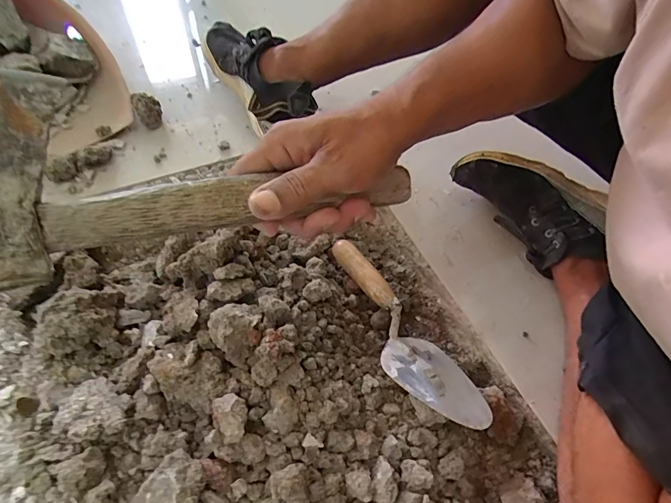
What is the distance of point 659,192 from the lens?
235mm

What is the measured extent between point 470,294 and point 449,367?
0.338 ft

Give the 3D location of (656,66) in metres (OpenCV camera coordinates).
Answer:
(0.173, -0.100, 0.211)

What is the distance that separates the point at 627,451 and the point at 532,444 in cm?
14.9

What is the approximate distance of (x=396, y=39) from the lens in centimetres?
52.9

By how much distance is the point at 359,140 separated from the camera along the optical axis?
264mm

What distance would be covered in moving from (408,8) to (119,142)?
1.580 feet

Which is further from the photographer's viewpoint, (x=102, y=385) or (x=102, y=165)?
(x=102, y=165)

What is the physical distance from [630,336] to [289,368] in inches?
13.08

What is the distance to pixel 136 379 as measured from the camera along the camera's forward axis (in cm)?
42.4

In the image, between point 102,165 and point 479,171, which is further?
point 102,165

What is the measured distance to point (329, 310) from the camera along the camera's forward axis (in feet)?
1.586

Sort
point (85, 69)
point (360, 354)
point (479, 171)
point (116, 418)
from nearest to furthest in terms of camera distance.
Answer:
point (116, 418)
point (360, 354)
point (479, 171)
point (85, 69)

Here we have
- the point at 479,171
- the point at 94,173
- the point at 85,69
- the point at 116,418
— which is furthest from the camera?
the point at 85,69

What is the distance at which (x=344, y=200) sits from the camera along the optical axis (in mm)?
303

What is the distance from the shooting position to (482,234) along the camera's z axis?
0.578 meters

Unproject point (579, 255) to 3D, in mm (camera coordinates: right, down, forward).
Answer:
(302, 5, 483)

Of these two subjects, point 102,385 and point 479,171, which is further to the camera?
point 479,171

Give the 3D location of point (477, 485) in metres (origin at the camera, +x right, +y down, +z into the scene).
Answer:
(0.158, 0.260, 0.433)

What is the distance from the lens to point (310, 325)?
0.462 meters

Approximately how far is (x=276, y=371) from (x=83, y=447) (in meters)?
0.203

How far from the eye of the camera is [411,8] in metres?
0.493

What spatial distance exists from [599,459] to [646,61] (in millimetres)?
301
